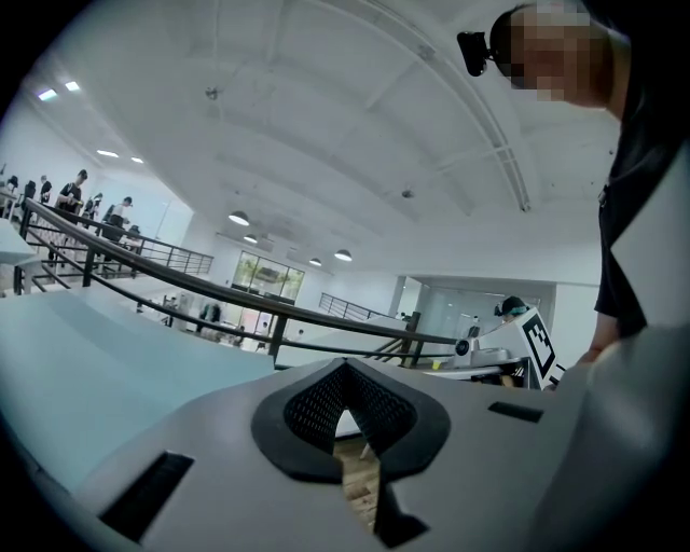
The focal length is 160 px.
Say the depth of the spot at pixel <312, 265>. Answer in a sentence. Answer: The spot at pixel <312, 265> sits about 6.80 meters away.
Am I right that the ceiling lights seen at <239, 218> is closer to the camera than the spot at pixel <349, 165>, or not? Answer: no
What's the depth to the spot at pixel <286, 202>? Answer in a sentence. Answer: It's roughly 4.90 meters from the lens.
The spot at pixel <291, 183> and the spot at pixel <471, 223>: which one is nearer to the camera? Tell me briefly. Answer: The spot at pixel <471, 223>, it seems.
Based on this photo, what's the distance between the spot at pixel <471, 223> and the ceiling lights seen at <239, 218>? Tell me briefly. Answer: Estimated: 5.41 meters.
